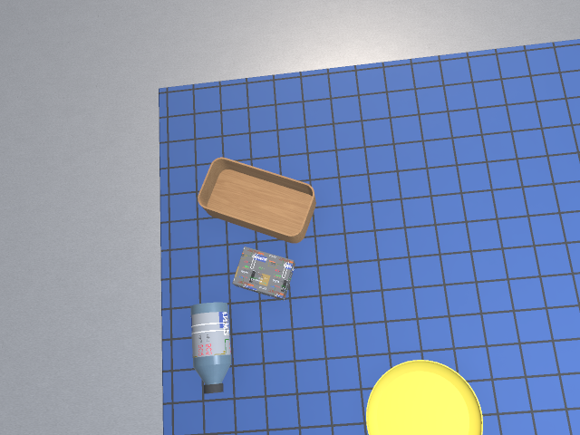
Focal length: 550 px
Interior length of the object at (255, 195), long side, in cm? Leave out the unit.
17.8
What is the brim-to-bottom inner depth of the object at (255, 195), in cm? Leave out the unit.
5.1
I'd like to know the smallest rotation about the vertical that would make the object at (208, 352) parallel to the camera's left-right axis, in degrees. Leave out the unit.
85
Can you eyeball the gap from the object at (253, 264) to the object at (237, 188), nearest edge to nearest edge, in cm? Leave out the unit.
3.2
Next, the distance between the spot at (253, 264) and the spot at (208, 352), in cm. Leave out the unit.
15.3
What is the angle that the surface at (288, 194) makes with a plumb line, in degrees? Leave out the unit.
89
